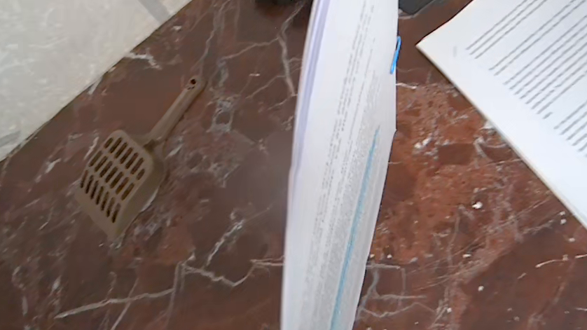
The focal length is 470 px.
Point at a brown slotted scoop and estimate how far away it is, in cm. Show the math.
Position in the image: (121, 177)
Opposite edges: (88, 214), (202, 85)
Apparent size = √((202 − 88)² + (214 − 85)²) = 172 px
Real size ≈ 18.7 cm
Distance from the camera = focal length × real size ÷ apparent size = 470 × 18.7 ÷ 172 = 51.1 cm
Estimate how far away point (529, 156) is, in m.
0.41
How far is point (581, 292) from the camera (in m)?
0.36
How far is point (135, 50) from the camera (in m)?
0.62
